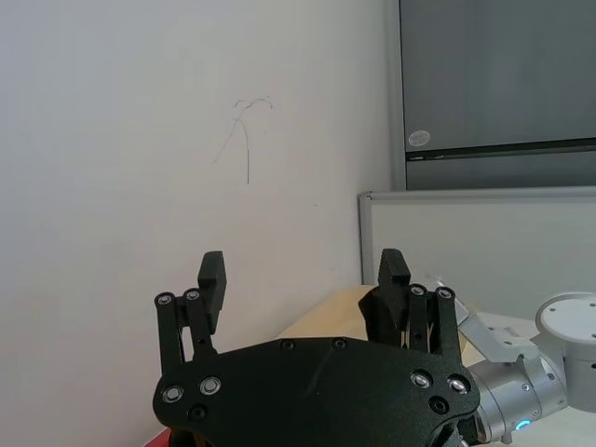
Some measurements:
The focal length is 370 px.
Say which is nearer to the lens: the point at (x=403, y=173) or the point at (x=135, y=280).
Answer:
the point at (x=135, y=280)
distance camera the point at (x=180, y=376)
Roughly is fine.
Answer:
about 11 centimetres
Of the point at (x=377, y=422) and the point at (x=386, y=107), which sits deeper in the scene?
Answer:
the point at (x=386, y=107)
